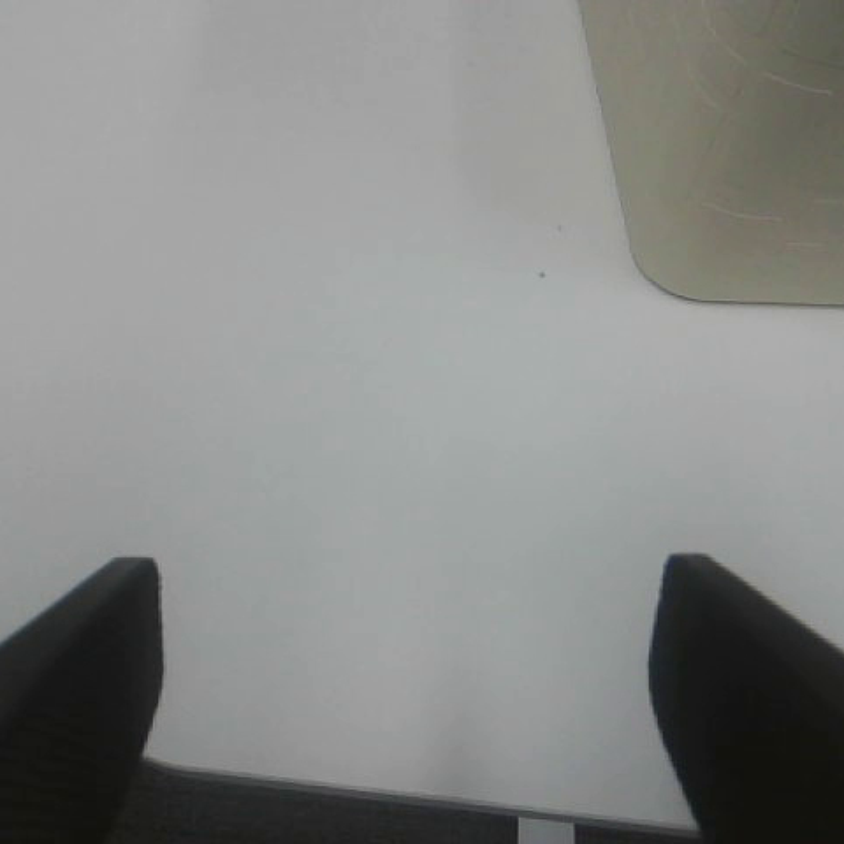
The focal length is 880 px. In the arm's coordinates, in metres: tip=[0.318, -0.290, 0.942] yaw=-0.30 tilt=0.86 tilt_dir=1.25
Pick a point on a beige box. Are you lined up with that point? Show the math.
Beige box: pixel (795, 141)
Spot straight below the gripper: (380, 772)
Gap right in the picture ~ 0.155 m
Gap up in the picture ~ 0.213 m
Picture right, in the arm's axes = (cos(yaw), sin(yaw)) = (cos(-0.30), sin(-0.30)) = (0.955, -0.296)
Picture up, in the arm's axes = (-sin(yaw), cos(yaw)) = (0.296, 0.955)
Move = gap right * picture right + gap up * picture up = 0.155 * (0.955, -0.296) + 0.213 * (0.296, 0.955) = (0.211, 0.158) m
Target = tip + move = (0.318, -0.290) + (0.211, 0.158) = (0.529, -0.132) m
Length of the move = sqrt(0.211**2 + 0.158**2) = 0.264 m
Lined up (within 0.02 m)? 0.264 >= 0.02, so no
